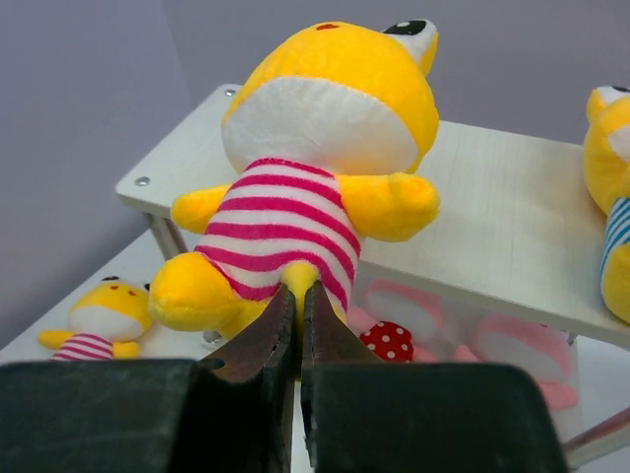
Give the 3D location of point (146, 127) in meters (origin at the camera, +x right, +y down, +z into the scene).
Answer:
(-0.316, -0.206, 0.714)

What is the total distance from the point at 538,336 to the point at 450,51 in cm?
34.5

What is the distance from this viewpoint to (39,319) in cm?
64.2

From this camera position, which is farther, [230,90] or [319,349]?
[230,90]

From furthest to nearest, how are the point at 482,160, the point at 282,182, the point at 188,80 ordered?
the point at 188,80 → the point at 482,160 → the point at 282,182

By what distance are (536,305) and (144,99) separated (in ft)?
2.276

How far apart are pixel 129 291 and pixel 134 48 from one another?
0.397 m

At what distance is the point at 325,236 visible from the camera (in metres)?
0.153

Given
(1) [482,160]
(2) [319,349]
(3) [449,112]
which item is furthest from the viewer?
(3) [449,112]

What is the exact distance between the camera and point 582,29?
374 millimetres

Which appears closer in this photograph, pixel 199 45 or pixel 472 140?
pixel 472 140

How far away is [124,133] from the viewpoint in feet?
2.239

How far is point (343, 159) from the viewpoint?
168 mm

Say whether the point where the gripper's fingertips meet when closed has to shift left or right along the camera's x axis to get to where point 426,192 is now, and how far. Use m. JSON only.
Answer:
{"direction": "right", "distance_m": 0.047}

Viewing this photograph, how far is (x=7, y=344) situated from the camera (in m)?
0.620

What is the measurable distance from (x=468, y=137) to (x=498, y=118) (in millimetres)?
149

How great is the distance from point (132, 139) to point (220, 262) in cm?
64.6

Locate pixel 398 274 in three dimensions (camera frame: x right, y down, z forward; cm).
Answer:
(5.7, 2.5, 27.2)

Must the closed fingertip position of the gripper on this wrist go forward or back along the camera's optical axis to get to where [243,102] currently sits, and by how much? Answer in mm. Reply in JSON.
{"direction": "forward", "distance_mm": 36}

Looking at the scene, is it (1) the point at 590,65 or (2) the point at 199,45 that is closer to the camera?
(1) the point at 590,65

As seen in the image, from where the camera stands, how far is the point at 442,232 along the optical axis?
290 mm

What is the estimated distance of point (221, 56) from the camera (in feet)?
2.163

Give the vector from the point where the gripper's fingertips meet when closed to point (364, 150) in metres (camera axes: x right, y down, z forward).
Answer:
(0.026, -0.057, 0.018)

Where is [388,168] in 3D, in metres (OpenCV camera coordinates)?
(0.032, -0.032, 0.175)

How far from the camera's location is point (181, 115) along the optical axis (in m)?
0.775

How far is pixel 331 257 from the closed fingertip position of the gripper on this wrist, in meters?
0.016

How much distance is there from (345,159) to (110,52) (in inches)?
24.09
